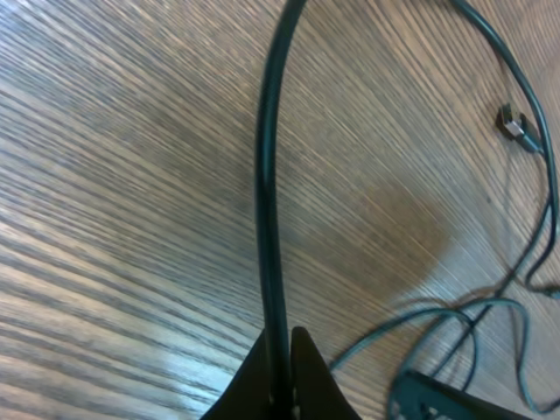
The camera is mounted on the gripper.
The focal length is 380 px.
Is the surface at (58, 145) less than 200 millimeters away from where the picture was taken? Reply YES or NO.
YES
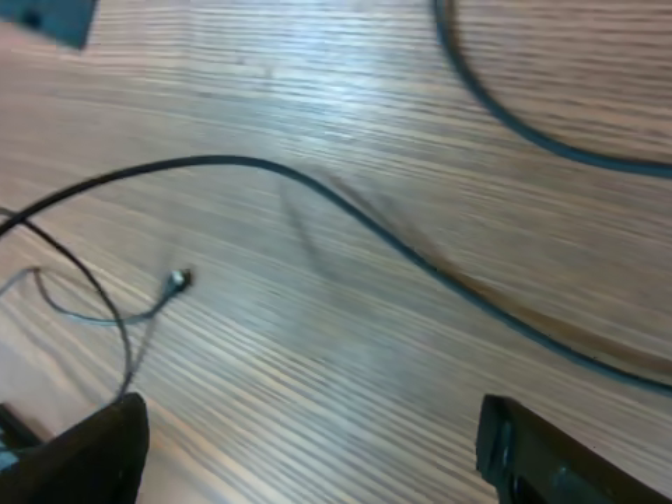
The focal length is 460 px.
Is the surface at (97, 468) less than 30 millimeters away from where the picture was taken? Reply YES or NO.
NO
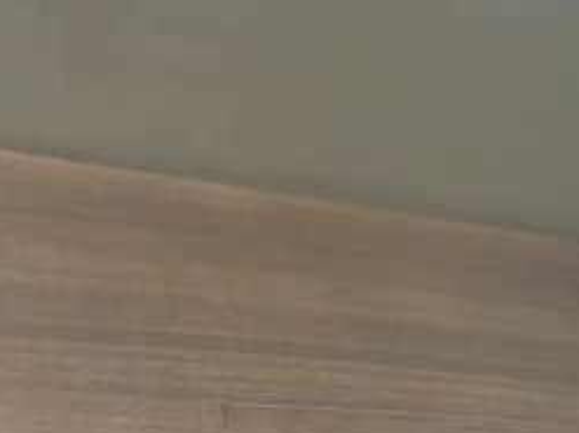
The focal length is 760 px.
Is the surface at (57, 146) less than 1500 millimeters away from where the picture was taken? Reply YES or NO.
YES
